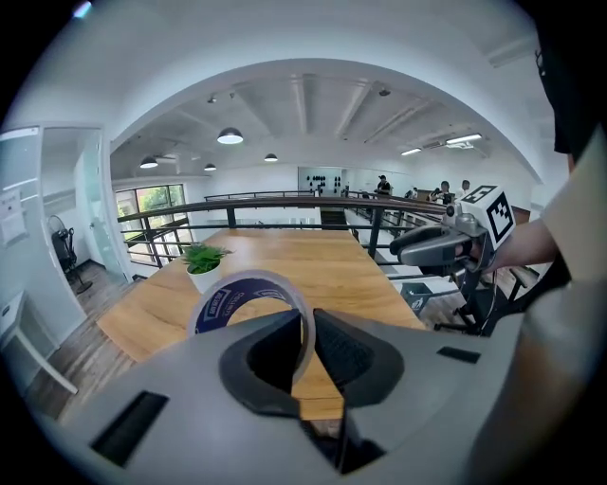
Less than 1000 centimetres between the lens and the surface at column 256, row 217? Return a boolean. true
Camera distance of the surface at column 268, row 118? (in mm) roughly 3923 millimetres
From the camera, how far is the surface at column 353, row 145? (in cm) roughly 533.6 centimetres
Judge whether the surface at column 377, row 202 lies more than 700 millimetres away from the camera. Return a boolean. true
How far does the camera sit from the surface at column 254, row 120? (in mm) roughly 3816 millimetres
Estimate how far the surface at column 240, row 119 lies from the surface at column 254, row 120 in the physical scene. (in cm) roughly 48.6 centimetres
